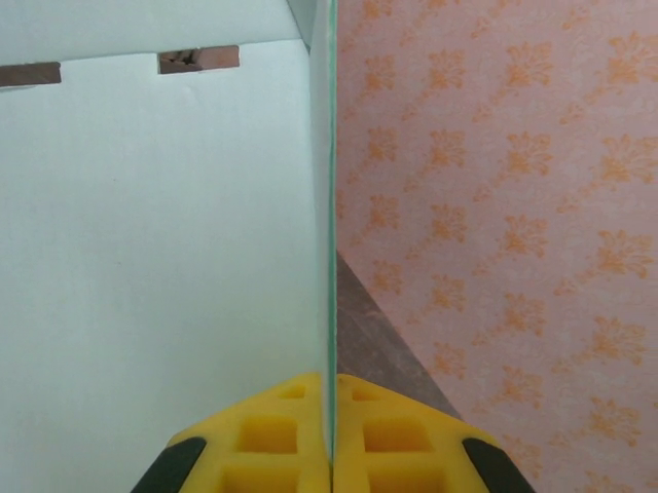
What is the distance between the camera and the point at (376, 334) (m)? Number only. 0.556
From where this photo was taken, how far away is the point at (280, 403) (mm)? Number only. 76
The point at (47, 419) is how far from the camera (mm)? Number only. 98
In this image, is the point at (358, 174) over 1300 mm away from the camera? no
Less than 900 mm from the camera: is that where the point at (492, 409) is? yes
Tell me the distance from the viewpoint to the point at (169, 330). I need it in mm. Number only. 98
